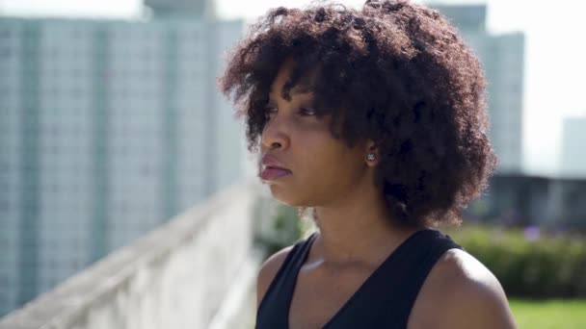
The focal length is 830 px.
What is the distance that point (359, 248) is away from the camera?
2.00 m

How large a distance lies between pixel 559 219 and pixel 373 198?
9296mm

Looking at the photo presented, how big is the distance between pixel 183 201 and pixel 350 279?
2311 cm

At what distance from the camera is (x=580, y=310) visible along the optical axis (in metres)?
7.26

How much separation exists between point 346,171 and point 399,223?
195mm

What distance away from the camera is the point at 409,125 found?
1.92 m

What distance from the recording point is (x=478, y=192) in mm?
2105

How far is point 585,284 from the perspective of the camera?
8.23 m

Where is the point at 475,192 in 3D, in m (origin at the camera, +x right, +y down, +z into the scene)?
(0.46, 0.07, 2.09)

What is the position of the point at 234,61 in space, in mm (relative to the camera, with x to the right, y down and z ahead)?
(-159, -282, 2244)

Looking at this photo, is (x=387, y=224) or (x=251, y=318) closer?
(x=387, y=224)

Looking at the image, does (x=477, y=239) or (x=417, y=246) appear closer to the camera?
(x=417, y=246)

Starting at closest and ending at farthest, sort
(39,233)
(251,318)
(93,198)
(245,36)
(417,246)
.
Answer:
(417,246) → (245,36) → (251,318) → (39,233) → (93,198)

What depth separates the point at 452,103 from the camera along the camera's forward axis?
1925 millimetres

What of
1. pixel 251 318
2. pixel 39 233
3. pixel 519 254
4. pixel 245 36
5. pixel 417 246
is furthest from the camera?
pixel 39 233

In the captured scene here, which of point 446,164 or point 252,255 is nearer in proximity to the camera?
point 446,164

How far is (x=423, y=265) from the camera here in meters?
1.81

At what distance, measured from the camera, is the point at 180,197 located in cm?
2516

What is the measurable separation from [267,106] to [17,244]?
571 inches

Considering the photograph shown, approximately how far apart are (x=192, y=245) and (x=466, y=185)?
3.56 meters

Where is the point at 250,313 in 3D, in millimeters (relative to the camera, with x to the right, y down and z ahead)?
(-365, 1266, 7020)

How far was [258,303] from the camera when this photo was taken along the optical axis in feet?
7.34

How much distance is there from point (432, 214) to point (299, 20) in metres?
0.58
